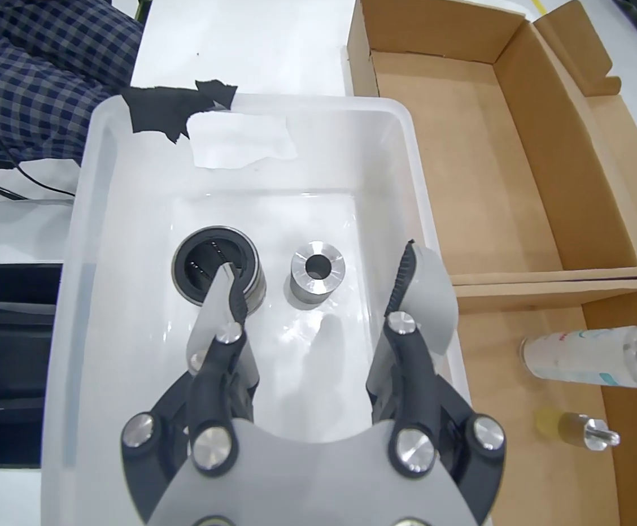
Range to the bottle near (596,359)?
Roughly 16.8 centimetres
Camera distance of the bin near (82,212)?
Roughly 13.9 centimetres
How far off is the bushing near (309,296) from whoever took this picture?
Roughly 19.6 centimetres
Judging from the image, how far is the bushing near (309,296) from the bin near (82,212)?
Roughly 13.9 centimetres
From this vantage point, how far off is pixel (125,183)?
Roughly 18.5 centimetres
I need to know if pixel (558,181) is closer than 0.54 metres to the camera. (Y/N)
Y
